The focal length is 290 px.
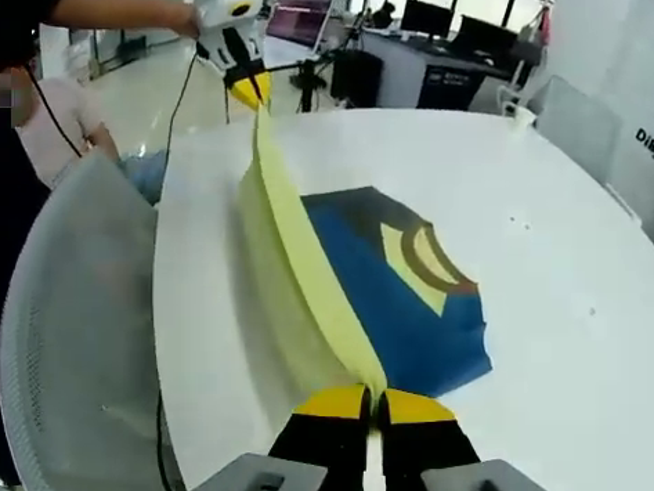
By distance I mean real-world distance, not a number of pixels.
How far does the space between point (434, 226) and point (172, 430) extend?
444mm

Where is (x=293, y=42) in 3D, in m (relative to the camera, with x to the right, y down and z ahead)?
(-0.116, -0.574, 0.685)

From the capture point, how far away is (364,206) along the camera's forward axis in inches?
17.38

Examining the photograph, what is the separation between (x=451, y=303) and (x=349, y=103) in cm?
263.0

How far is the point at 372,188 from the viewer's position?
47.6 cm

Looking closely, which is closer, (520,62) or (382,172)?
(382,172)

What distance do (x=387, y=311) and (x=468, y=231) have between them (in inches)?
8.28

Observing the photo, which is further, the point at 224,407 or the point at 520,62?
the point at 520,62

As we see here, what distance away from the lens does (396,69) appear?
2.09m

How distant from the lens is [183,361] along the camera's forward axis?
0.904ft

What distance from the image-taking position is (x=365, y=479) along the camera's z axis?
204 mm

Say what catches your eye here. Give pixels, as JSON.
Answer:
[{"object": "white mesh chair", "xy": [71, 350]}, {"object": "yellow fabric", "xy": [284, 246]}]

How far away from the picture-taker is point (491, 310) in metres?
0.33

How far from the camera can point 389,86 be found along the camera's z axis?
225.4cm

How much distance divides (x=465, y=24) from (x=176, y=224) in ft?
13.08

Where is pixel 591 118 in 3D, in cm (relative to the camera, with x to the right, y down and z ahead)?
(107.0, -55.8, 75.9)

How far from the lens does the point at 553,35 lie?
4.597ft

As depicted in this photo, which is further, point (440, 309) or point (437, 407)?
point (440, 309)
